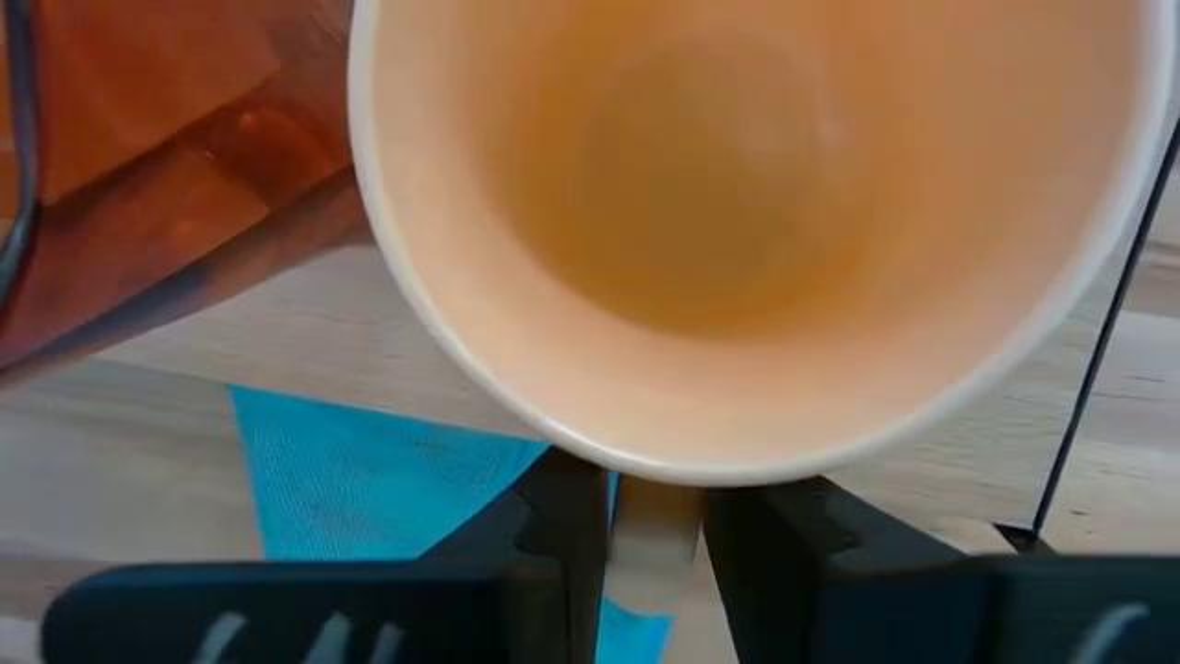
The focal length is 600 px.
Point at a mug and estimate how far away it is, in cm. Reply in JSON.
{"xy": [747, 213], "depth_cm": 13.9}
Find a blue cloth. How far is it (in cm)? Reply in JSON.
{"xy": [371, 480], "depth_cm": 22.0}
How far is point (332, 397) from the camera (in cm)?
18.3
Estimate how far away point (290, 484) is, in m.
0.22
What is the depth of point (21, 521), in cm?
27.3
